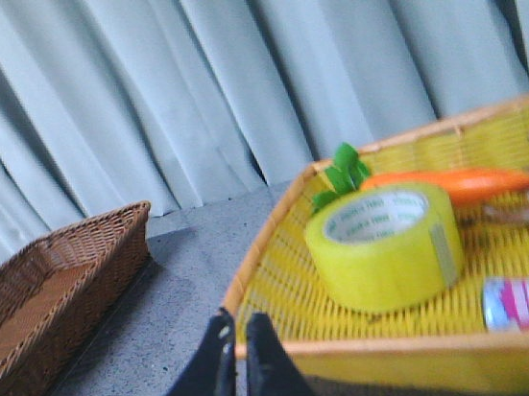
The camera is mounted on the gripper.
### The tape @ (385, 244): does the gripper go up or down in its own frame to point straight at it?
down

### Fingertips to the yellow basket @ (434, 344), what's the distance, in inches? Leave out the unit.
5.3

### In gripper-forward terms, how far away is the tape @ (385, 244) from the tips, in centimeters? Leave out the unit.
19.9

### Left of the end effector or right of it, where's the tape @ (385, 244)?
right

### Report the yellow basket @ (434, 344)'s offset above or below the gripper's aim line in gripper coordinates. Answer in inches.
down: 2.3

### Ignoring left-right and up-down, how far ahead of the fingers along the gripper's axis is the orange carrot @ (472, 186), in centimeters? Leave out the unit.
25.2

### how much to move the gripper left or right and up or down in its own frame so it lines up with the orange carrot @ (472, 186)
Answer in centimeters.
right: 19.0 / down: 3.4

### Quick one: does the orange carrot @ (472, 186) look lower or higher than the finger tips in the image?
higher

